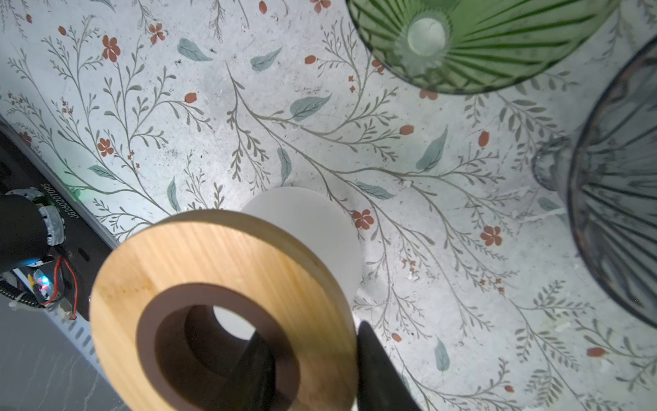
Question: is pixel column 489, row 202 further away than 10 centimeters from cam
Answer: yes

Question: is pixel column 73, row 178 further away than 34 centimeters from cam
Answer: no

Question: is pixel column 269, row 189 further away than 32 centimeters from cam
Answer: no

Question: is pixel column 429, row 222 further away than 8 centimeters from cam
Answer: yes

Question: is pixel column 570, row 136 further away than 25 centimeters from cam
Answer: no

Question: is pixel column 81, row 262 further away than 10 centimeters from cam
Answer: yes

